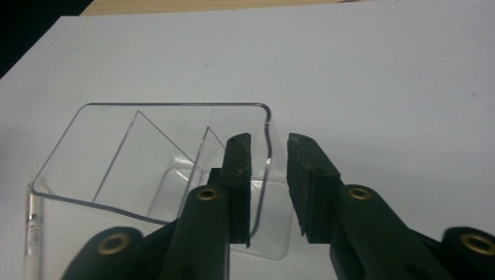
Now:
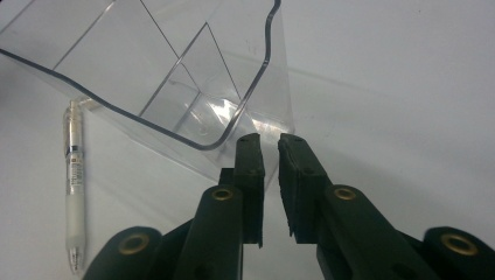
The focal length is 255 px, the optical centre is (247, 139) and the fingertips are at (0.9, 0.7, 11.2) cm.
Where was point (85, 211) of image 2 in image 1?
[39, 268]
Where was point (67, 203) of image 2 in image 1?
[24, 263]
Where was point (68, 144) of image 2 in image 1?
[28, 213]
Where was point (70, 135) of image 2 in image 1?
[30, 206]
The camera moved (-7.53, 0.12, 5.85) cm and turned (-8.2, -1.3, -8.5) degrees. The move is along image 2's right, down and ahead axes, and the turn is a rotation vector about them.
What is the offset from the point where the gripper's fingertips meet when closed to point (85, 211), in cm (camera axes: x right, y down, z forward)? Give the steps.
In image 1: (39, 268)
Lens distortion: small
With the camera's turn undone = (39, 268) rotated by (8.2, 1.3, 8.5) degrees = (45, 194)
Parallax in x = 45 − 85 = -40 px
Pixels from centre = 45 − 247 = -202 px
Depth = (focal length × move right − pixels from centre × move ahead) ÷ parallax = (255 × (-7.53) − (-202) × 5.85) ÷ (-40) = (-1920.15 − (-1181.7)) ÷ (-40) = -738.45 ÷ (-40) = 18.5 cm
Right of the camera ≈ -11.9 cm
Down from the camera ≈ 5.3 cm
From the fingertips = (right, down, depth) − fingertips = (-11.9, 5.3, 18.5) − (0.9, 0.7, 11.2) = (-12.8, 4.6, 7.3) cm
Between the fingers? no
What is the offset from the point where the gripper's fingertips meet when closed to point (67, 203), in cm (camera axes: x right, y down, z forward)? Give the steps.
In image 1: (24, 263)
Lens distortion: small
With the camera's turn undone = (24, 263) rotated by (8.2, 1.3, 8.5) degrees = (32, 188)
Parallax in x = 32 − 67 = -35 px
Pixels from centre = 32 − 247 = -215 px
Depth = (focal length × move right − pixels from centre × move ahead) ÷ parallax = (255 × (-7.53) − (-215) × 5.85) ÷ (-35) = (-1920.15 − (-1257.75)) ÷ (-35) = -662.4 ÷ (-35) = 18.9 cm
Right of the camera ≈ -13.5 cm
Down from the camera ≈ 4.8 cm
From the fingertips = (right, down, depth) − fingertips = (-13.5, 4.8, 18.9) − (0.9, 0.7, 11.2) = (-14.4, 4.1, 7.7) cm
Between the fingers? no
